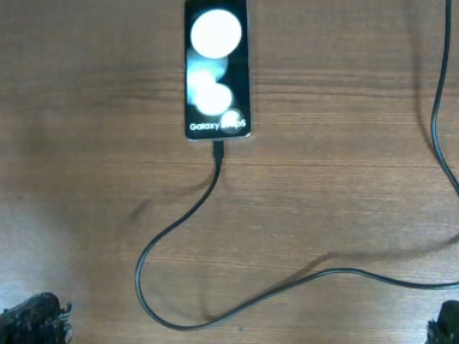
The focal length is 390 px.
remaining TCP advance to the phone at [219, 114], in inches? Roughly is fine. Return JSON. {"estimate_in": 13}
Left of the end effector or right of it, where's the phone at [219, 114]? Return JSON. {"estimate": "left"}
